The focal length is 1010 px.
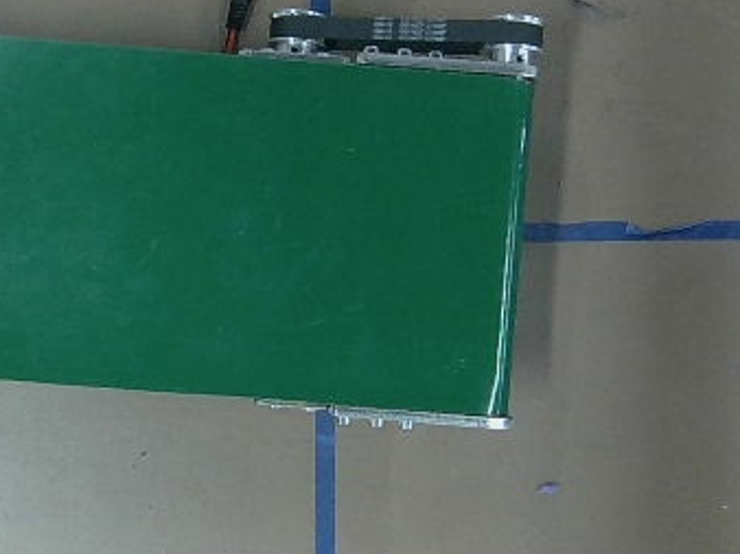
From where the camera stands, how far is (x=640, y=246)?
52.7 cm

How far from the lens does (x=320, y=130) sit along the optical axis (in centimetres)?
44.3

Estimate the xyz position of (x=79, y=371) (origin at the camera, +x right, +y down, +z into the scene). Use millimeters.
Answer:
(-126, 41, 432)

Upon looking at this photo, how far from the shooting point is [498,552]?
0.524 m

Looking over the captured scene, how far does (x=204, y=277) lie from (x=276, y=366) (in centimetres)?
5.0

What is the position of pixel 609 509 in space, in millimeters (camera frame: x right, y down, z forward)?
(122, 119, 529)

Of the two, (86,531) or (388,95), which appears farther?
(86,531)

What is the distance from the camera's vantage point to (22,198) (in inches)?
16.96

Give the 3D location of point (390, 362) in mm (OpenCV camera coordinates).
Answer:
(9, 37, 443)

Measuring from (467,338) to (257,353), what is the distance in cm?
9.2

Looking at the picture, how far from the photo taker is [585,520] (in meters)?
0.528

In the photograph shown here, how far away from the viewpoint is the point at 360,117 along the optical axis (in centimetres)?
44.4

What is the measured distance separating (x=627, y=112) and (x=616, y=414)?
0.504 ft

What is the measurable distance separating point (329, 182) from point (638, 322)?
0.187m

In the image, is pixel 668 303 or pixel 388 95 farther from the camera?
pixel 668 303

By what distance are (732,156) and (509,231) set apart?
153 mm

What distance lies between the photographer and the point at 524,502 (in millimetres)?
525

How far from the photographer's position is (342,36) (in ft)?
1.519

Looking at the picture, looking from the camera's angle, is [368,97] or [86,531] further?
[86,531]

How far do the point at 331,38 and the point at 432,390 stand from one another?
166mm

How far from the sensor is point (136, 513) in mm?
505
